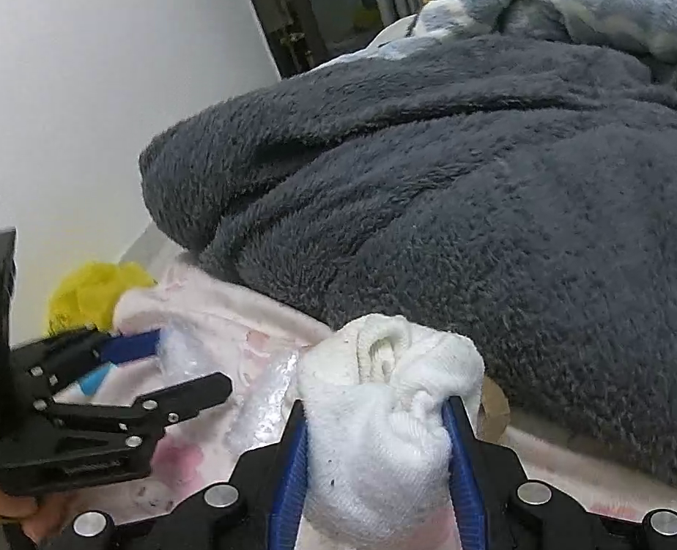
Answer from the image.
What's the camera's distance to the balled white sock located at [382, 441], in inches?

3.9 inches

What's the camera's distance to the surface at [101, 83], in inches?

49.7 inches

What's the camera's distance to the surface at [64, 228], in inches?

45.4 inches

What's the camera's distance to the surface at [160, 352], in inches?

10.4 inches

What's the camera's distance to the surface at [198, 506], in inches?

2.8 inches

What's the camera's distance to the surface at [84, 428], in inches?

7.0 inches

